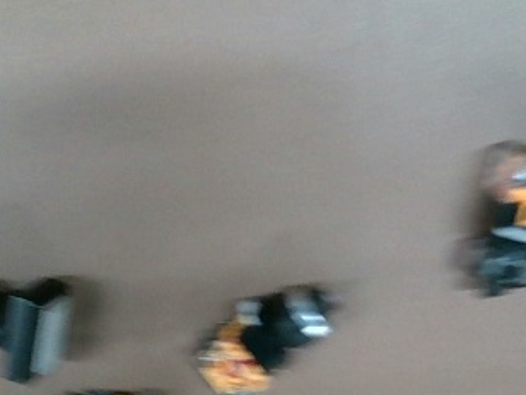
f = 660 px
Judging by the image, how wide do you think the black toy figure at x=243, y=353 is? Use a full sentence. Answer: To fit around the black toy figure at x=243, y=353, the fingers should spread 41 millimeters.
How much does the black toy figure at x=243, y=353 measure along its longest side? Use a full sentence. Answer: The longest side of the black toy figure at x=243, y=353 is approximately 77 millimeters.
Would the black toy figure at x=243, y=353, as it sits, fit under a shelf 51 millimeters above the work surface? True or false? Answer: True.
